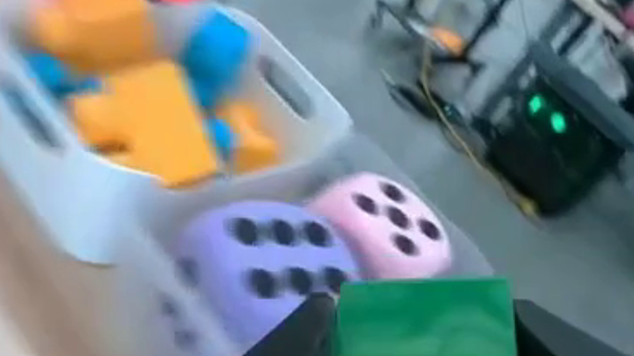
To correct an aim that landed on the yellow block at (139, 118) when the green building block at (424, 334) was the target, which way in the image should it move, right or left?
right
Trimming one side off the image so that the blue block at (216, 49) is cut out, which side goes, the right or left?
left
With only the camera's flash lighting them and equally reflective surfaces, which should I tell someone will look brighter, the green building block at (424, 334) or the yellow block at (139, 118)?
the green building block
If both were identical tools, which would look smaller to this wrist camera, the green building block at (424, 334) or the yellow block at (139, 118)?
the yellow block
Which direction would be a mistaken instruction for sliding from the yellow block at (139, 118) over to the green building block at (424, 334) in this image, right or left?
left
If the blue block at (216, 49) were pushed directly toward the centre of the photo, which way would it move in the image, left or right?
right
